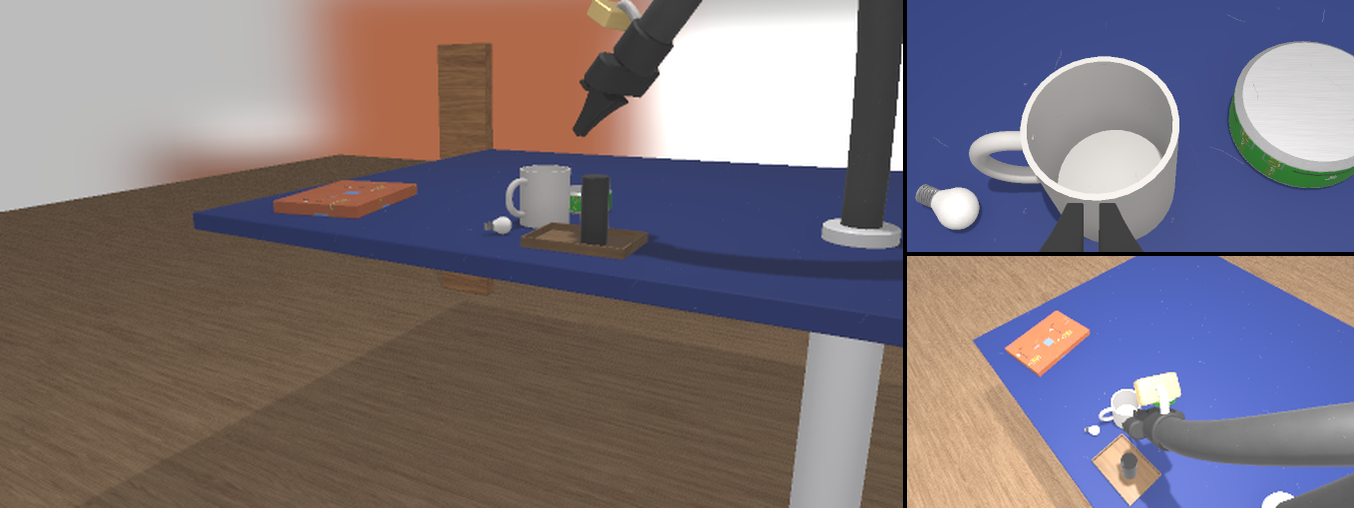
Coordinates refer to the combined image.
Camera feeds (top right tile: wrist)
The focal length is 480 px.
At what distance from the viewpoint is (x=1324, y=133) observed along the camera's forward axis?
0.266 meters

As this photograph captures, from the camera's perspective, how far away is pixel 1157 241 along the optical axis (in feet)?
0.917

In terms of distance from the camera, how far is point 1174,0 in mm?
358

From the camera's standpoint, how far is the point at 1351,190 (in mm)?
287

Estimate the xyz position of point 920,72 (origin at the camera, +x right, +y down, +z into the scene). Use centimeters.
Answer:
(-15.5, -3.9, 34.3)

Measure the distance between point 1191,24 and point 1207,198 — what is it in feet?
0.428

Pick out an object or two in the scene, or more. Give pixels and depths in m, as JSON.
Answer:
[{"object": "mug", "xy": [1096, 142], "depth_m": 0.305}, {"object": "can", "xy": [1308, 114], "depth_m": 0.272}, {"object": "bulb", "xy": [950, 205], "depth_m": 0.270}]

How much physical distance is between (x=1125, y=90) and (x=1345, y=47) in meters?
0.168

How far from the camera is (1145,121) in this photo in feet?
0.927

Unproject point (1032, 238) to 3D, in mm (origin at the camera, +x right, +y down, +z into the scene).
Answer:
(-58, 67, 284)

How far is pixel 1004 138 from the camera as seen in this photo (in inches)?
9.14

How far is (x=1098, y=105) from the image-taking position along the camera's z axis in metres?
0.278

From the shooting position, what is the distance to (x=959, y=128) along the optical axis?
12.59 inches
